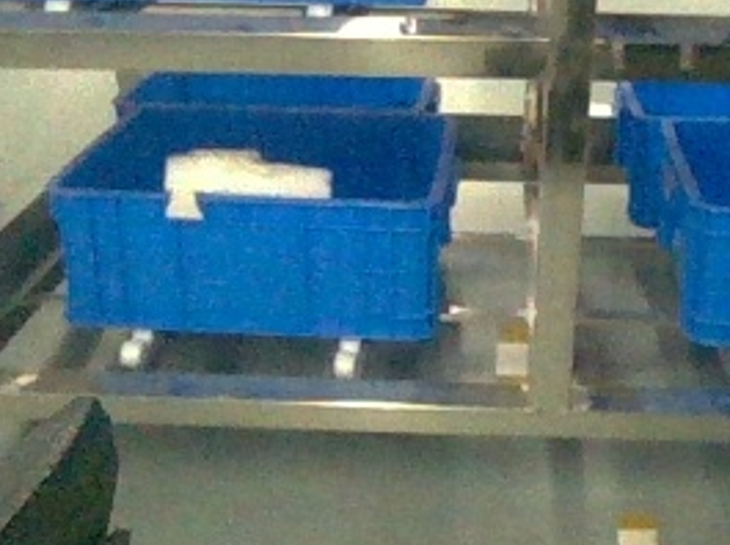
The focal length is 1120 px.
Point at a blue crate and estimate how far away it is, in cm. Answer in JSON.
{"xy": [342, 268], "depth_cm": 119.3}
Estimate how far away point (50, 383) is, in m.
1.152
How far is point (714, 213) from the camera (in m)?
1.159
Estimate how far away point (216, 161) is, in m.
1.179
